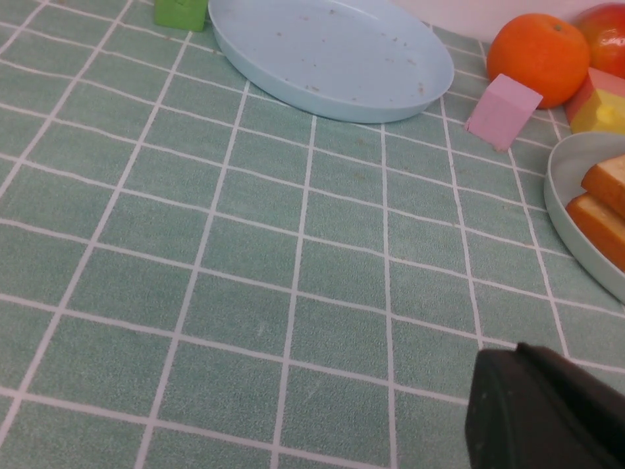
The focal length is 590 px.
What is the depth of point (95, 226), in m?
0.288
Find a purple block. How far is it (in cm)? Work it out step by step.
Position in the image: (508, 103)
Edge pixels: (481, 97), (523, 125)
Apparent size = sqrt((523 - 481)^2 + (125 - 97)^2) = 50 px
Physical size ≈ 3.5 cm
Depth = focal length * physical size / apparent size = 590 * 3.5 / 50 = 41.3 cm
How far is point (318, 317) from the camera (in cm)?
28.7
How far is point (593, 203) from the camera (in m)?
0.365
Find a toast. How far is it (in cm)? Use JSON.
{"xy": [623, 244], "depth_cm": 35.3}
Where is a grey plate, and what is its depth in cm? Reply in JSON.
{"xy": [585, 149], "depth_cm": 42.8}
